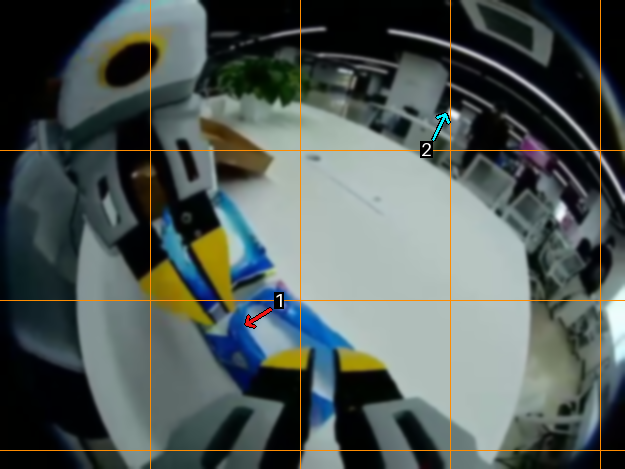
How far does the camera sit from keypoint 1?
14.8 cm

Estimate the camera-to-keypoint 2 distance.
389.7 cm

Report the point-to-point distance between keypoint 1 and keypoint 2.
624.4 cm

